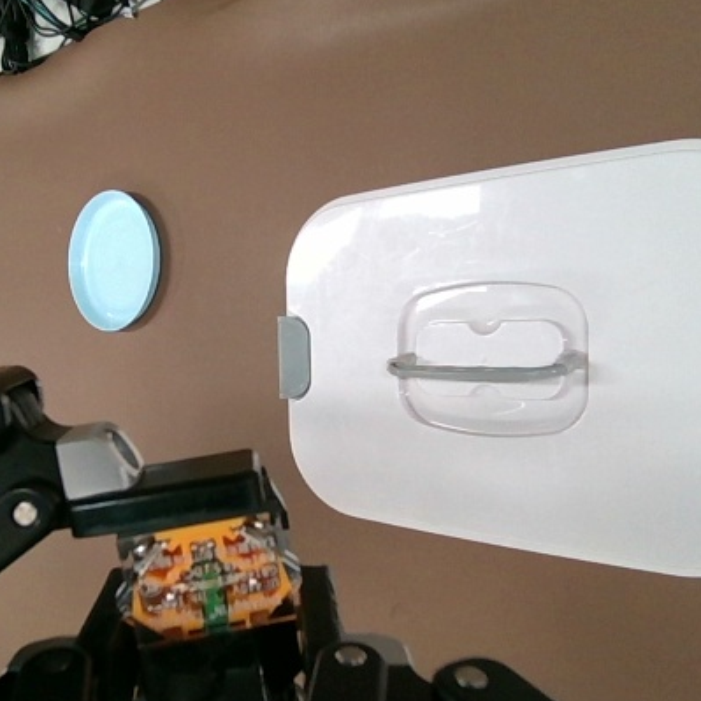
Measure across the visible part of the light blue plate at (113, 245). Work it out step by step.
True size ≈ 18.6 cm
Edges: (114, 190), (114, 331)
Size in the image = 331 - 190 = 141 px
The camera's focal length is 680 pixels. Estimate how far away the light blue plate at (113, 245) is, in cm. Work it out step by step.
Depth = focal length · true size / size in the image = 680 · 18.6 / 141 = 89.7 cm
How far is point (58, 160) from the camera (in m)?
1.00
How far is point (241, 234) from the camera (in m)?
0.77
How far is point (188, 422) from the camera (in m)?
0.84
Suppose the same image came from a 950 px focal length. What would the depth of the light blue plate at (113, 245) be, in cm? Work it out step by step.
Depth = focal length · true size / size in the image = 950 · 18.6 / 141 = 125.3 cm
